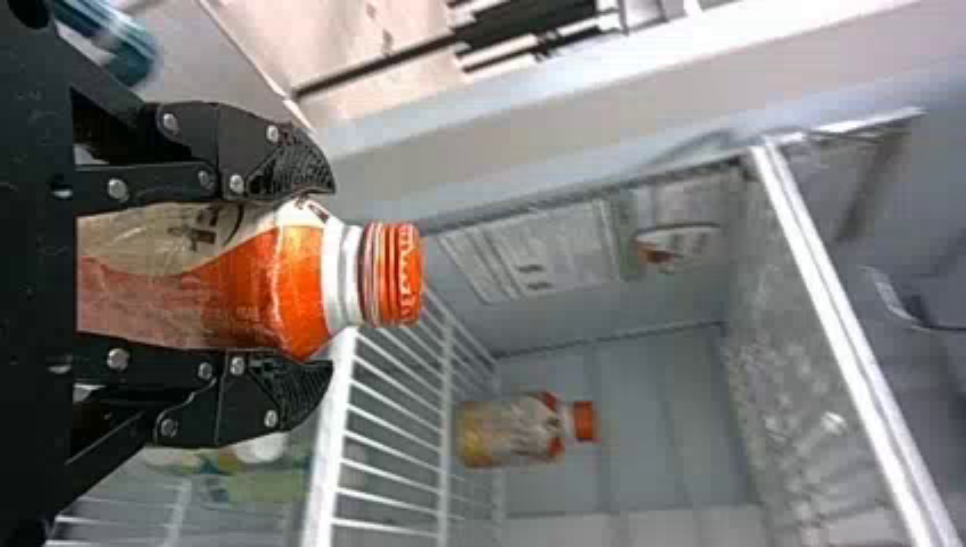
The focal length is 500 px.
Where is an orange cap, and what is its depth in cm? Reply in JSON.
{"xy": [584, 415], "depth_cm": 44.1}
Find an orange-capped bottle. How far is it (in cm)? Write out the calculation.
Location: (222, 274)
Edge pixels: (249, 206), (249, 345)
Size in the image = 345 - 206 = 139 px
Physical size ≈ 4.0 cm
Distance = focal length · physical size / size in the image = 500 · 4.0 / 139 = 14.4 cm
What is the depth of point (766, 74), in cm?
28.6
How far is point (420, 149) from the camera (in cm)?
33.2
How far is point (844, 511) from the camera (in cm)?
27.6
